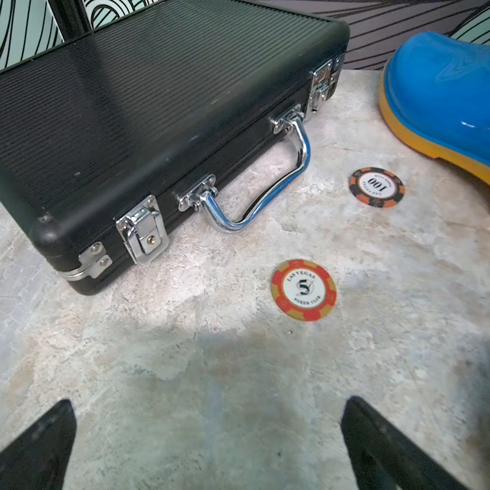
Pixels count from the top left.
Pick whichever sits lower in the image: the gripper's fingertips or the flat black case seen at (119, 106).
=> the gripper's fingertips
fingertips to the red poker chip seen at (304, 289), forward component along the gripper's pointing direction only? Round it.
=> 9 cm
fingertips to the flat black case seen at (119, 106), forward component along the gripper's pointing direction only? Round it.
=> 15 cm
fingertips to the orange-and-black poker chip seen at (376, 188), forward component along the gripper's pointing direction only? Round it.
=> 16 cm
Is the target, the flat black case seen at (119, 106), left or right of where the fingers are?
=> left
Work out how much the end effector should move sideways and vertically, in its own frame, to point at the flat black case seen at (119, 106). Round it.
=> left by 6 cm and up by 9 cm
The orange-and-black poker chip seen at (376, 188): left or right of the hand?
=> right
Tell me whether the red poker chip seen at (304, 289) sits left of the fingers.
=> nope
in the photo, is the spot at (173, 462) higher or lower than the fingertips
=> lower
